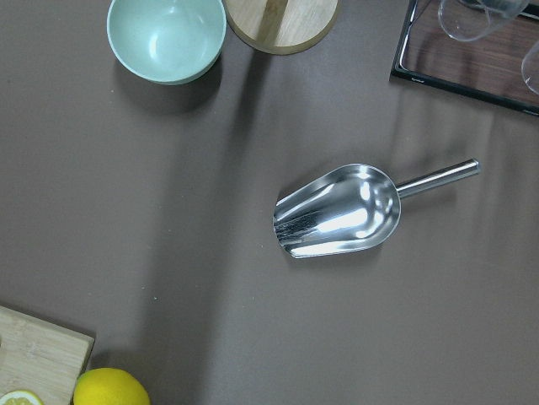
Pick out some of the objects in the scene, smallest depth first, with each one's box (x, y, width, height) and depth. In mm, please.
yellow lemon: [73, 368, 77, 37]; 415 mm
wooden cutting board: [0, 306, 93, 99]; 449 mm
metal scoop: [273, 159, 207, 99]; 457 mm
light green bowl: [107, 0, 120, 84]; 484 mm
round wooden board: [223, 0, 116, 55]; 486 mm
black tray: [391, 0, 148, 116]; 490 mm

